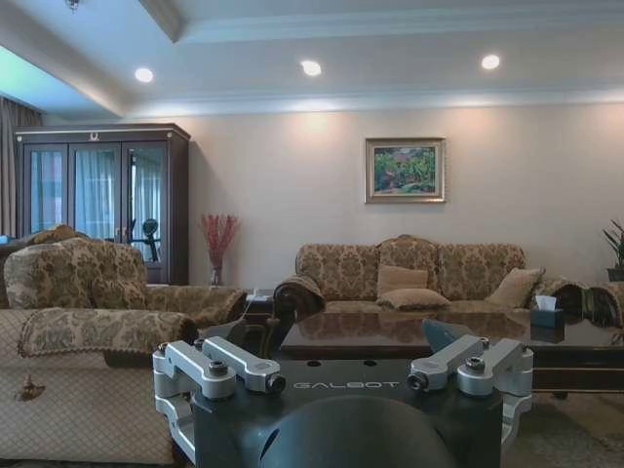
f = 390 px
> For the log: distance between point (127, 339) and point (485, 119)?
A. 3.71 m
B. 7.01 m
A
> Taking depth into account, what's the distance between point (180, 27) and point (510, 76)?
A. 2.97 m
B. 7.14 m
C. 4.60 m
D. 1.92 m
A
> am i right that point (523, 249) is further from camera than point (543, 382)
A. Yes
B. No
A
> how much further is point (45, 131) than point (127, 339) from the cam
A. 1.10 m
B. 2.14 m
B
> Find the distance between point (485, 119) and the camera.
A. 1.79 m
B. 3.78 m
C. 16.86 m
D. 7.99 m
B
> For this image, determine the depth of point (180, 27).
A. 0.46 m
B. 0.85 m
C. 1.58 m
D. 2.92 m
D
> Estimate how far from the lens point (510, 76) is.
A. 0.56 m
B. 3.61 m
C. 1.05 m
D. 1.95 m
B
